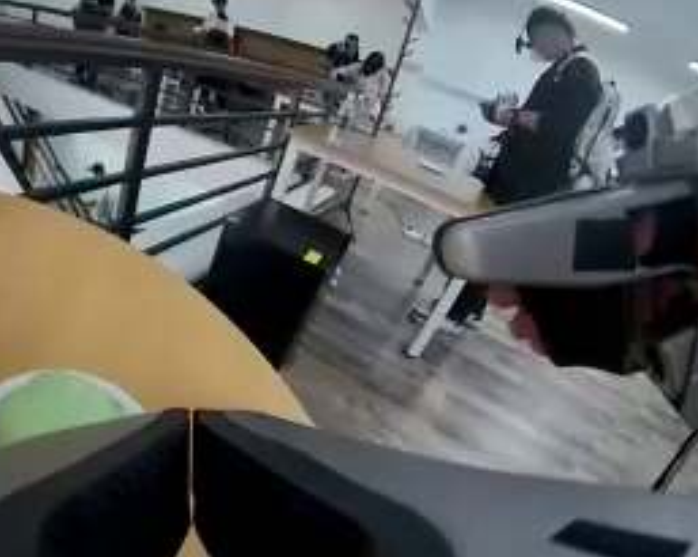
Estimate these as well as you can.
Prompt: Determine whether pixel (509, 408) is positioned farther from the camera than pixel (430, 422). (yes/no)
Response: yes

Prompt: Find the distance between pixel (376, 338) and the camera. Answer in m. Tell me briefly.
Response: Roughly 2.22 meters from the viewpoint.

Prompt: Guess how far pixel (438, 425) is from the lens. Answer in m. Tell me briefly.
Response: 1.86 meters, roughly.

Prompt: Distance of pixel (14, 400) from the lens (m)? Tell me briefly.
Response: 0.24 meters from the camera.

Prompt: Pixel (517, 213) is how far from the camera (m)? Tell me briefly.
Response: Close to 0.18 meters.

Prompt: the depth at pixel (131, 248) (m)? Tell me briefly.
Response: Pixel (131, 248) sits about 0.50 meters away.

